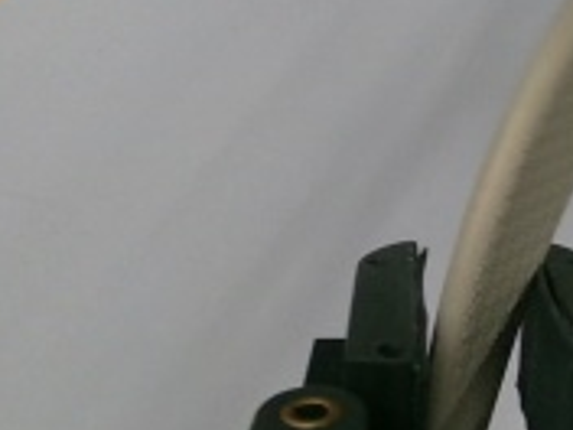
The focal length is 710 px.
1. Could you estimate how far pixel (174,105) is from the camera, in mm?
The depth is 330mm.
2. How far into the scene is pixel (47,102), counting from the camera, in mm?
Roughly 355mm.
3. I'm trying to tell which is farther from the camera, pixel (450,415) or pixel (353,272).
That would be pixel (353,272).
